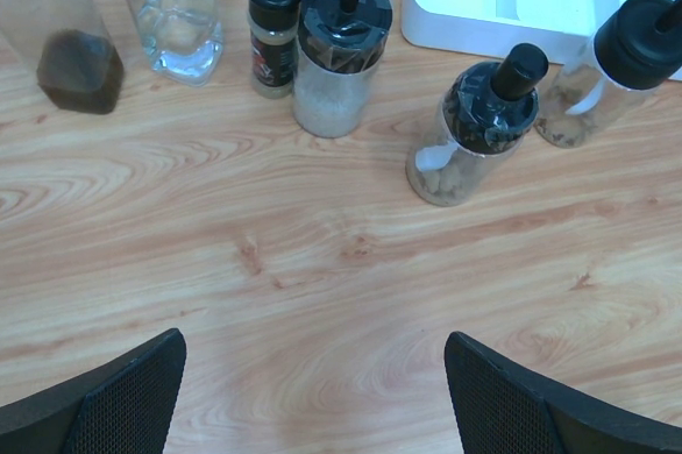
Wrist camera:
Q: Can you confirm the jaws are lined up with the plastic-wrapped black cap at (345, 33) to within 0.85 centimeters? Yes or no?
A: no
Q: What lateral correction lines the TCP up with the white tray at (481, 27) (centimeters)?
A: 14.2 right
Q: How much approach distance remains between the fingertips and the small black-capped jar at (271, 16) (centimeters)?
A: 25.6
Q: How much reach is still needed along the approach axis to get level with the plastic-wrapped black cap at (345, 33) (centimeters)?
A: 22.8
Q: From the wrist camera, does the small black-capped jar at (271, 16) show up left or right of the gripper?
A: left
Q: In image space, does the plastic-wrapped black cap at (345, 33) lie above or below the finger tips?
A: above
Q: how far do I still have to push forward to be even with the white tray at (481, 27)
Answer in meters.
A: 0.342
